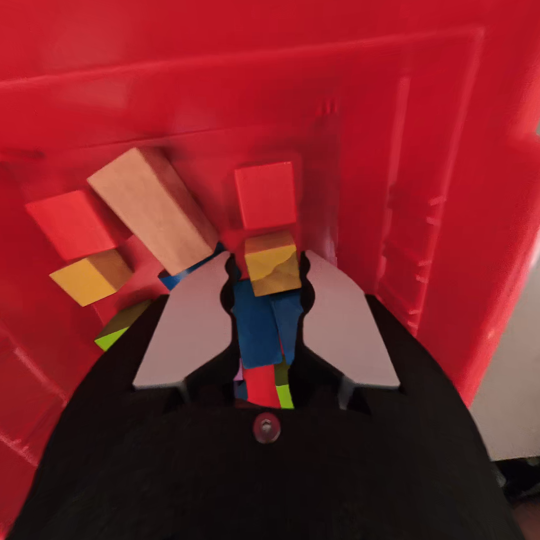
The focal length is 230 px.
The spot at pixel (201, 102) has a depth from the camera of 8.2 centimeters.
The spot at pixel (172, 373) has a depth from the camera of 6.4 centimeters.
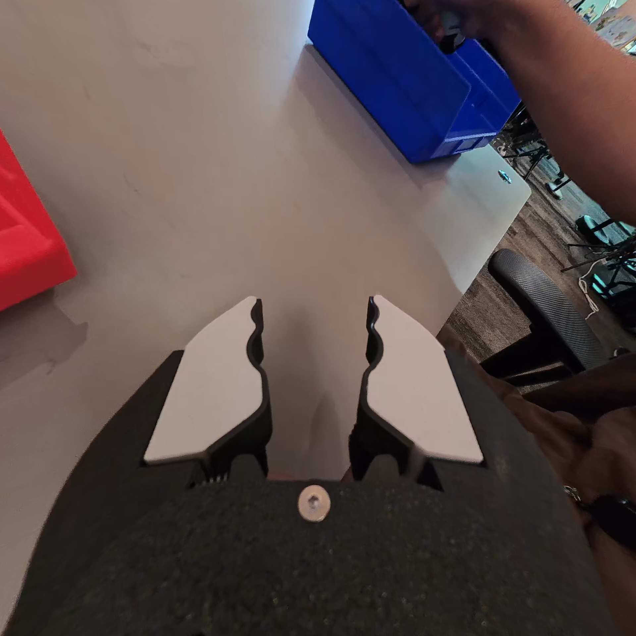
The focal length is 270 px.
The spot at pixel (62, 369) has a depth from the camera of 13.4 centimeters.
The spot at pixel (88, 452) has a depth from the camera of 6.1 centimeters.
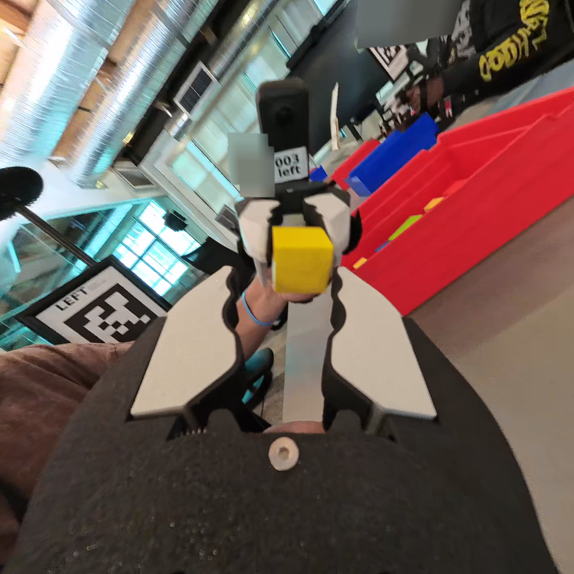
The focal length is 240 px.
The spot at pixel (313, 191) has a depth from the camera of 21.4 centimeters.
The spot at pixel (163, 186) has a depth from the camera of 475.2 centimeters.
